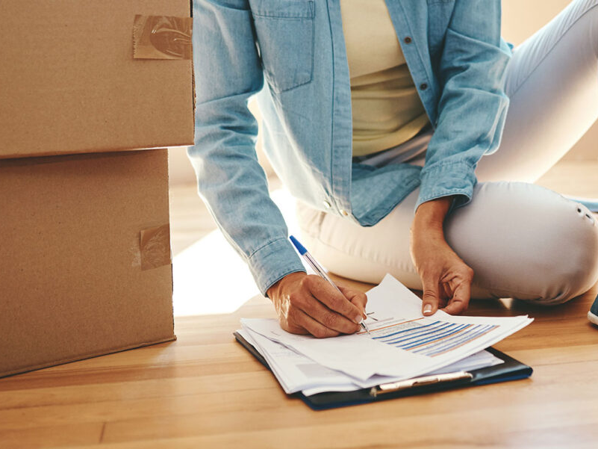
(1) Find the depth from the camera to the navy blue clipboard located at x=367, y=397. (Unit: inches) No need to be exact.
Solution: Close to 40 in.
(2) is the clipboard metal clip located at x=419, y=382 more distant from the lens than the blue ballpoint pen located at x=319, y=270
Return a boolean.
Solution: false
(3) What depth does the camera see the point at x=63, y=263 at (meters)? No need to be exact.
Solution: I'd estimate 1.14 m.
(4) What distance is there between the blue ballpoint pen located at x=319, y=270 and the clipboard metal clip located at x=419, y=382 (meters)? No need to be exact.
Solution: Roughly 0.30 m.
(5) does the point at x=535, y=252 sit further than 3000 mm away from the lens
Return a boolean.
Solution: false
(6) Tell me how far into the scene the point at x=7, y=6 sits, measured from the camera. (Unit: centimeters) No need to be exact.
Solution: The camera is 105 cm from the point at x=7, y=6.
